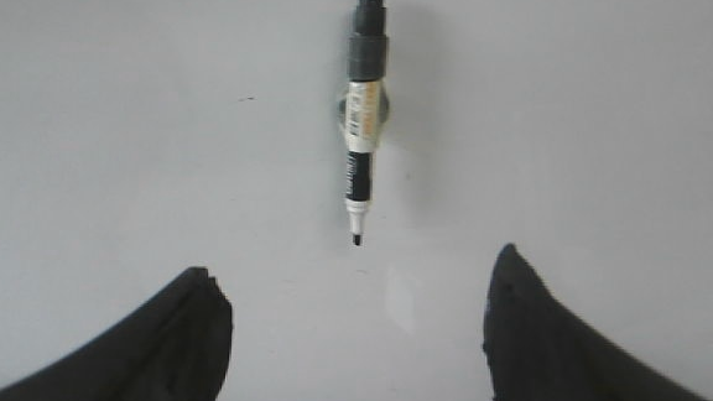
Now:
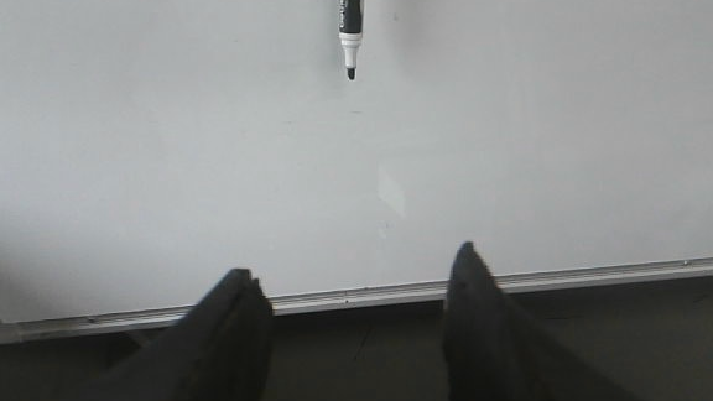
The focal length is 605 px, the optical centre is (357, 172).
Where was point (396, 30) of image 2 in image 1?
[408, 189]
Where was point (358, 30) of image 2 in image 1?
[366, 197]
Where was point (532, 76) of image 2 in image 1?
[555, 238]
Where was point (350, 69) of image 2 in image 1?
[356, 236]
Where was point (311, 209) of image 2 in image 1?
[310, 370]
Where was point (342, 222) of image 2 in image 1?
[344, 384]
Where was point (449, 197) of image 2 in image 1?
[464, 360]
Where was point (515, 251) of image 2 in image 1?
out of view
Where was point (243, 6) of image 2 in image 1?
[244, 164]
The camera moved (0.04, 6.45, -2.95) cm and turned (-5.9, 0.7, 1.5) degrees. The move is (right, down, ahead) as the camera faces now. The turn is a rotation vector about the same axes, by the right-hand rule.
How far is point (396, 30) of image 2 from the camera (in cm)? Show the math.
In image 1: (408, 189)
Lens distortion: small
Without the rotation = (408, 189) rotated by (5.9, -0.7, -1.5) degrees = (400, 125)
Parallax in y = 125 - 30 = 95 px
Pixels from centre = 125 - 172 = -47 px
Depth = (focal length × move down - pixels from centre × move ahead) / parallax = (605 × 6.45 - (-47) × (-2.95)) / 95 = (3902.25 - 138.65) / 95 = 3763.6 / 95 = 39.6 cm
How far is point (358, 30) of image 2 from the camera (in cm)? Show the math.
In image 1: (366, 197)
Lens distortion: small
Without the rotation = (366, 197) rotated by (5.9, -0.7, -1.5) degrees = (358, 134)
Parallax in y = 134 - 30 = 104 px
Pixels from centre = 134 - 172 = -38 px
Depth = (focal length × move down - pixels from centre × move ahead) / parallax = (605 × 6.45 - (-38) × (-2.95)) / 104 = (3902.25 - 112.1) / 104 = 3790.15 / 104 = 36.4 cm
